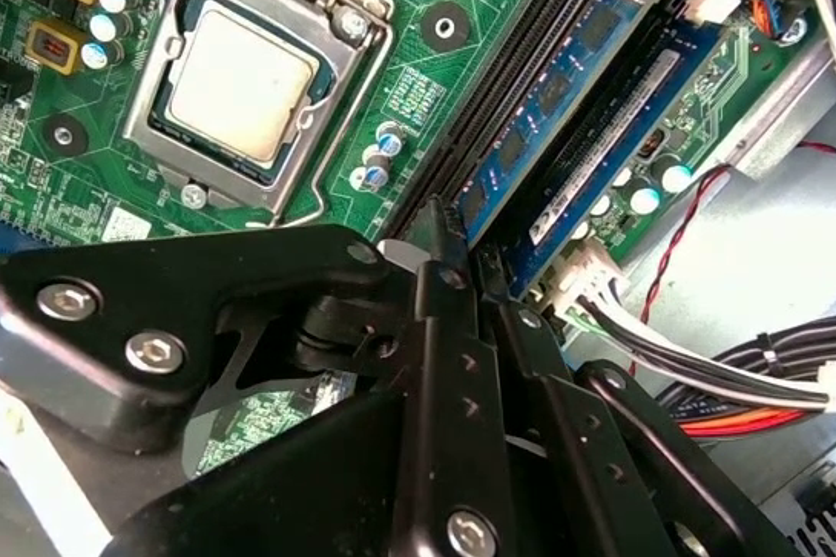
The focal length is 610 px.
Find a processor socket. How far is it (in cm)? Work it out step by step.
Pixel: (243, 83)
Edge pixels: (162, 21), (349, 124)
Size in the image = sqrt((349 - 162)^2 + (124 - 21)^2) = 213 px
True size ≈ 5.1 cm
Depth = focal length * true size / size in the image = 610 * 5.1 / 213 = 14.6 cm
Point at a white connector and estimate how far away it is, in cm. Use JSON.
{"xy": [591, 283], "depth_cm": 15.9}
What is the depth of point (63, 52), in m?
0.146
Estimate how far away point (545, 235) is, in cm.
15.3
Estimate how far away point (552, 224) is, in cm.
15.1
